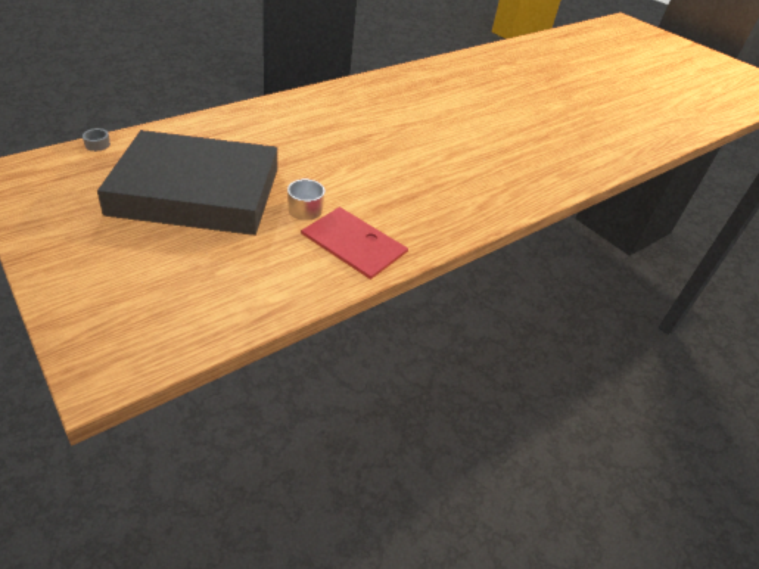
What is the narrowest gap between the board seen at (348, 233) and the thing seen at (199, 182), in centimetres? 7
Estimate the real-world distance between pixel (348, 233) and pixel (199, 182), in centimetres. 26
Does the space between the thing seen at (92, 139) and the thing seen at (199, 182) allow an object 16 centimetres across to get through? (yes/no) No.
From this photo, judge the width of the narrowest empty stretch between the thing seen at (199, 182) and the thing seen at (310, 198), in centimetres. 4
